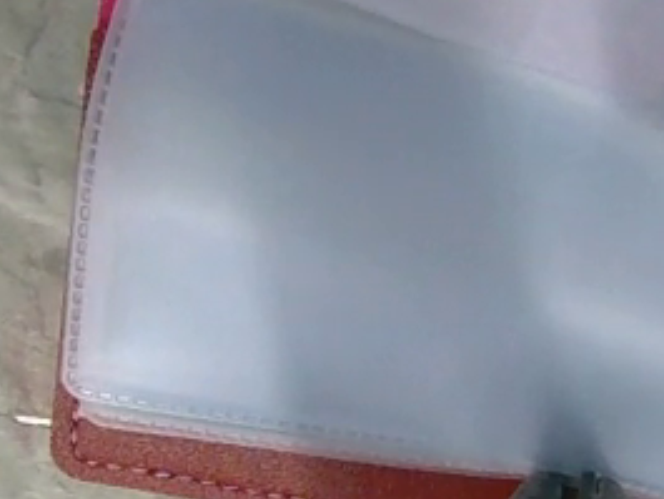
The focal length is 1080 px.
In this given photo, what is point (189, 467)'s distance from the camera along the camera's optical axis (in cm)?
15.2

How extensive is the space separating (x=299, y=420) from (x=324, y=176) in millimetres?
32

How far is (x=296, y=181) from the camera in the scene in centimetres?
13.3

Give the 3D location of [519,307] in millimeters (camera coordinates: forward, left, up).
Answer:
(134, -23, -7)

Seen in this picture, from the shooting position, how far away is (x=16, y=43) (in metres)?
0.141

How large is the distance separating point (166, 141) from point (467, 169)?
0.112ft

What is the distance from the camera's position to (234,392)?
143 mm

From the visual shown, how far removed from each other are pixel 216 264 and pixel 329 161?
1.9cm

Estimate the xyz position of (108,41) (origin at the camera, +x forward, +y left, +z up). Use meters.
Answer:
(0.134, 0.024, 0.023)

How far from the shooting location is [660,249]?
0.129 meters

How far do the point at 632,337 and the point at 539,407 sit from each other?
15 mm

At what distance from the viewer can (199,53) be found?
0.131 metres

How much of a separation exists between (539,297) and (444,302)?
0.012 metres

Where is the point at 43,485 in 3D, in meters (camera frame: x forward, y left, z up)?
(0.161, 0.038, -0.033)

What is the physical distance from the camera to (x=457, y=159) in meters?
0.130

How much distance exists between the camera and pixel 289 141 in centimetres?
13.2

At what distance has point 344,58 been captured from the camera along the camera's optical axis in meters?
0.129
